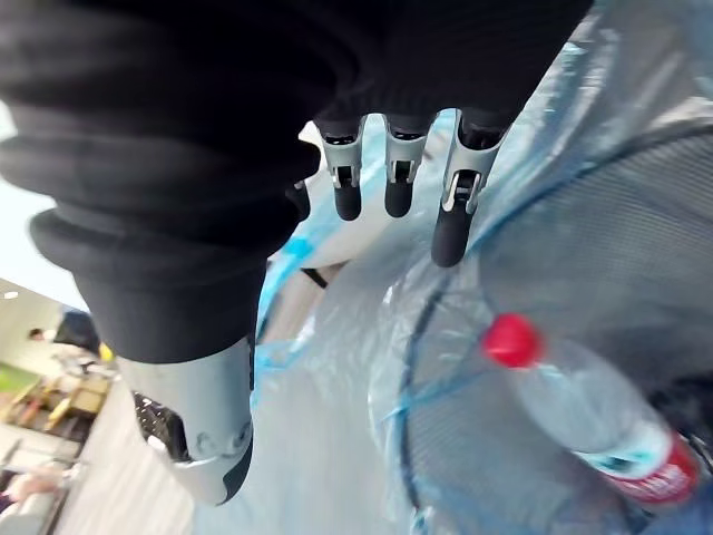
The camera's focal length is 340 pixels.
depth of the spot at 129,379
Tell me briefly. 6.6 cm.
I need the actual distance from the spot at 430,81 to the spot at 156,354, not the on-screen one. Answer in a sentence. The distance is about 7.1 cm.
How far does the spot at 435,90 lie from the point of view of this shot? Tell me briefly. Close to 6.6 cm.
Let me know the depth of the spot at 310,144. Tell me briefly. Roughly 6.2 cm from the viewpoint.
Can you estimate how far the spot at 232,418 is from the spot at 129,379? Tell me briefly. About 2.2 cm.
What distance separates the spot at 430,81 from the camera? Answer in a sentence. The camera is 6.3 cm from the spot at 430,81.
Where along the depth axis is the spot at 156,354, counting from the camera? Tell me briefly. Around 6.0 cm.
